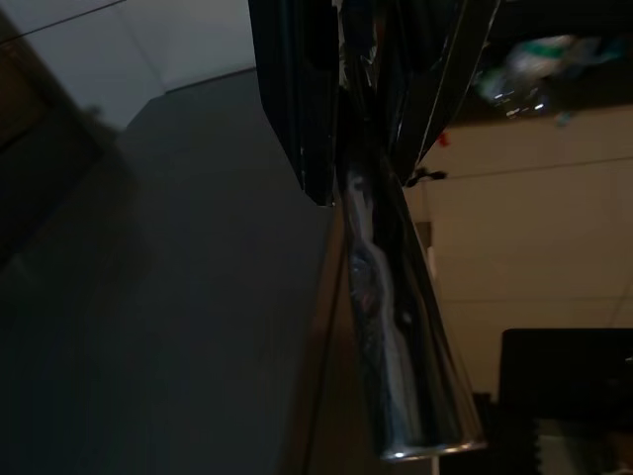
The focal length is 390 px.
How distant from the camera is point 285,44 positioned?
63 mm

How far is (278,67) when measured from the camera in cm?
6.7

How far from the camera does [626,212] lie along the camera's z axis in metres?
0.857

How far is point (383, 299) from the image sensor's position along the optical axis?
66 mm

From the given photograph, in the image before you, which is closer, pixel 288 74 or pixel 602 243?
pixel 288 74

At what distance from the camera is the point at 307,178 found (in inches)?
3.43

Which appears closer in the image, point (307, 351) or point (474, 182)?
point (307, 351)

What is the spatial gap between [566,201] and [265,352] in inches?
32.55

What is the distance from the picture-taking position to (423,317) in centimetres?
6.4

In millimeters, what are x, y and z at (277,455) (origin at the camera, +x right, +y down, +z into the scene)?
(-25, 143, 263)

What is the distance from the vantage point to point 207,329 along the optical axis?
0.353 meters

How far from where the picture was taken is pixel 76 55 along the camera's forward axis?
0.827 metres

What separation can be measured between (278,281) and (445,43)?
315 millimetres

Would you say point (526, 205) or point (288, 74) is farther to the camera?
point (526, 205)

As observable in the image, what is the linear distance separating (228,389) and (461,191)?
2.435ft

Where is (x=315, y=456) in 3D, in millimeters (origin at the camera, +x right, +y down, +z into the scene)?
(1, 170, 311)

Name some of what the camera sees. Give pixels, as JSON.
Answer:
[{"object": "metal broom handle", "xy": [396, 326]}]
